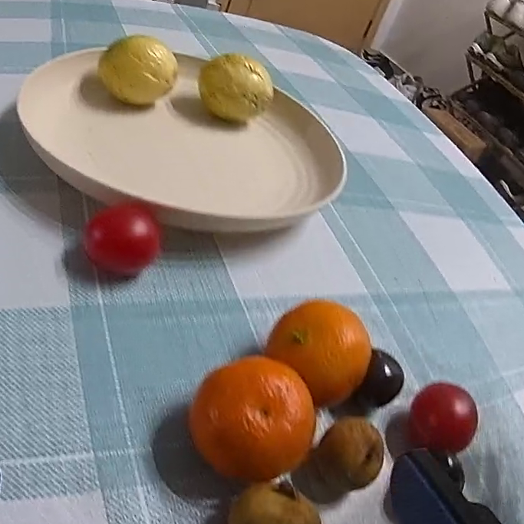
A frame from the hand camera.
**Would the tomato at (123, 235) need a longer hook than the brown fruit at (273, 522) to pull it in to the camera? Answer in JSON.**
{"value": "yes"}

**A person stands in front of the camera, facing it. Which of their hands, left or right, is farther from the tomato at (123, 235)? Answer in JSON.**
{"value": "left"}

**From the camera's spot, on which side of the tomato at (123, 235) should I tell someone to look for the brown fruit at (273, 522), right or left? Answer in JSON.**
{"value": "right"}

